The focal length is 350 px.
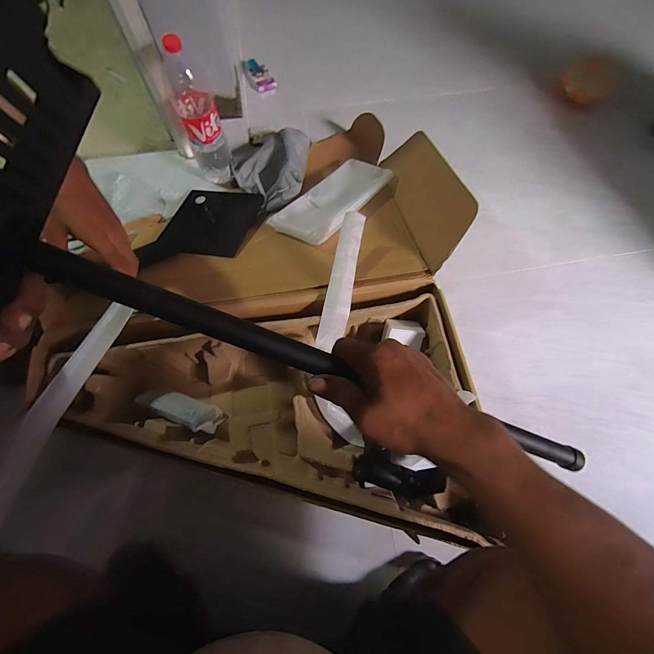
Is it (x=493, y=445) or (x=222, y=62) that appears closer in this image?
(x=493, y=445)

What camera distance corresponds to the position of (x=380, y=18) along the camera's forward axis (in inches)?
54.66

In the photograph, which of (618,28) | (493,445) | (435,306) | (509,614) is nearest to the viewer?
(493,445)

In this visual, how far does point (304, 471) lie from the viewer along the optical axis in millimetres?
585

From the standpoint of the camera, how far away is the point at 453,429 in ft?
0.871

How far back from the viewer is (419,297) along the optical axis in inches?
25.90

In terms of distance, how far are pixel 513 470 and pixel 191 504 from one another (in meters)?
0.571

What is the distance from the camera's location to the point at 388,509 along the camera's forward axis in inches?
21.48

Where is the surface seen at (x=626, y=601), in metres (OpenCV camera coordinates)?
(0.172, 0.158, 0.199)

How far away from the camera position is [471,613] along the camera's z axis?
1.118 ft

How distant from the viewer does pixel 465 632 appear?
335mm

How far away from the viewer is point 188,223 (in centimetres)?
79.2

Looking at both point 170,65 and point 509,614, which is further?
point 170,65

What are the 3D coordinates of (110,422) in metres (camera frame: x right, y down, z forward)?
(-0.378, 0.167, 0.605)

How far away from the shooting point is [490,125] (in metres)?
0.984

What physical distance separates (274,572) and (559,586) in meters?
0.549

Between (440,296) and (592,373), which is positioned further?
(592,373)

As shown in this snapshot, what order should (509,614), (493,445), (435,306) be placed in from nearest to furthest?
(493,445) < (509,614) < (435,306)

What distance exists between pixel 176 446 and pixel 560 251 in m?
0.919

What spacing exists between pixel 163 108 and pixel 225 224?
0.981 ft

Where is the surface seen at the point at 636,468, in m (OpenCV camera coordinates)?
(0.612, 0.281, 0.687)

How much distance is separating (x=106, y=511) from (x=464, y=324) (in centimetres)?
78.9

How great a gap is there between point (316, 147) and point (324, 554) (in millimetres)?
956
